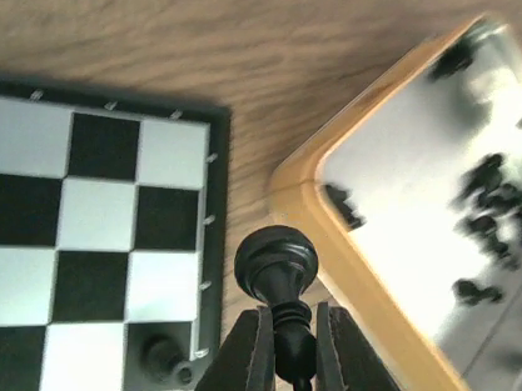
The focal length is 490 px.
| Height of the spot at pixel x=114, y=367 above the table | 1.7 cm. |
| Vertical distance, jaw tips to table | 16.7 cm. |
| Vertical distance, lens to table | 25.6 cm. |
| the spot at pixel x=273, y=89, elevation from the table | 0.0 cm. |
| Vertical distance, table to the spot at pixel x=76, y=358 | 1.7 cm. |
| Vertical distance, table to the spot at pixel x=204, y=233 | 1.7 cm. |
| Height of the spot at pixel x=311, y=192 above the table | 5.1 cm. |
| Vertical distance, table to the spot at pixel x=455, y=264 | 0.0 cm. |
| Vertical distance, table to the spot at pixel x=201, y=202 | 1.7 cm. |
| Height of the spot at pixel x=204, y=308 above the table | 1.7 cm. |
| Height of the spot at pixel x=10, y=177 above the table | 1.7 cm. |
